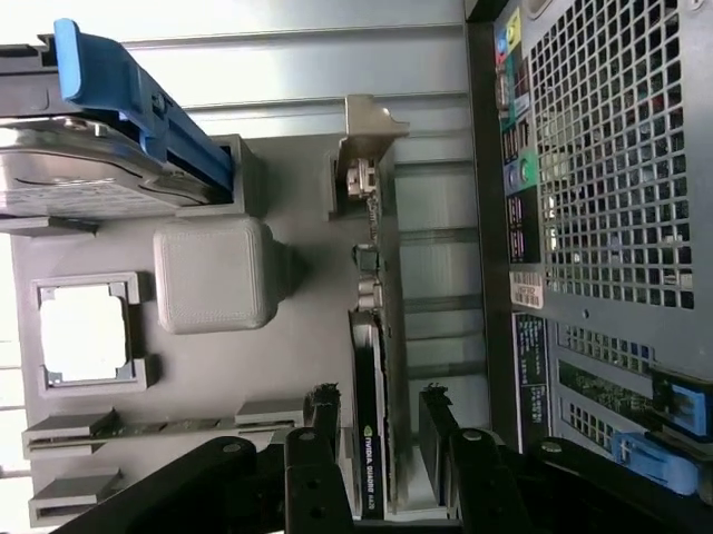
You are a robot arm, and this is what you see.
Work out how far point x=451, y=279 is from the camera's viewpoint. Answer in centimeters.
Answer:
That's 25.9 cm.
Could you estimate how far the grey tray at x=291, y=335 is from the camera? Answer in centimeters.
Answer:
Its depth is about 25.2 cm.
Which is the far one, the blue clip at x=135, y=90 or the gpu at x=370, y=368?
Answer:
The gpu, I'd say.
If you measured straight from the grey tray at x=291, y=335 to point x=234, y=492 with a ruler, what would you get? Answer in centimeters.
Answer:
It comes to 16.0 cm.
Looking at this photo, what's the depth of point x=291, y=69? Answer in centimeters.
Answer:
Looks like 25.4 cm.
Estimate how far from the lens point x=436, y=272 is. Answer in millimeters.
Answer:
Depth: 259 mm.
